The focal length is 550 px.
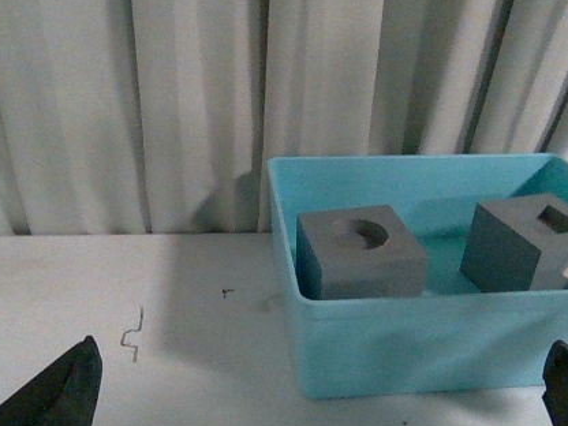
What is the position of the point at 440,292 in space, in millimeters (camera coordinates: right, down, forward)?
(150, 77, 529)

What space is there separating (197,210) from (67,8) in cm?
23.5

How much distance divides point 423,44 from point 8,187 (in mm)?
459

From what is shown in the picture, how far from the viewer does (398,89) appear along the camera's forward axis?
572 millimetres

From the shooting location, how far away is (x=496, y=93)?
574 millimetres

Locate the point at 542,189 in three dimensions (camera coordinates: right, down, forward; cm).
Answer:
(27.7, -2.5, 59.4)

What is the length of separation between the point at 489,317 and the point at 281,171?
246mm

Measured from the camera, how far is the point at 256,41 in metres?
0.513

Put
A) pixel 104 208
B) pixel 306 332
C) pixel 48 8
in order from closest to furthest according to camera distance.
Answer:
pixel 306 332
pixel 48 8
pixel 104 208

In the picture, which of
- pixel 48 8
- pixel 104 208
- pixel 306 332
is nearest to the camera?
pixel 306 332

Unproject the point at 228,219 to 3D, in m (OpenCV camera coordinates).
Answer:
(-0.062, 0.007, 0.608)

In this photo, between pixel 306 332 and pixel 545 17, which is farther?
pixel 545 17

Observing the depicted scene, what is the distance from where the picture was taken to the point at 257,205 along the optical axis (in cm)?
60.4

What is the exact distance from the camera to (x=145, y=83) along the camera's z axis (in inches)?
20.05

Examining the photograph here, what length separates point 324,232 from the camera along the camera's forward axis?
46.4 cm

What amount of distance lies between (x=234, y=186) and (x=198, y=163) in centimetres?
4.7

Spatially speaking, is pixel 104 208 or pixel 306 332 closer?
pixel 306 332

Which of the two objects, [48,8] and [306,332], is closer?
[306,332]

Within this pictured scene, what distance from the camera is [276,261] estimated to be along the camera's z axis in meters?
0.534

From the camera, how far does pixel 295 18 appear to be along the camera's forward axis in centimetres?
49.1

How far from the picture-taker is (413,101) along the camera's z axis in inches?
23.23

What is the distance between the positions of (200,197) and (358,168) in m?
0.171

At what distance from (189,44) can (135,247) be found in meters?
0.227
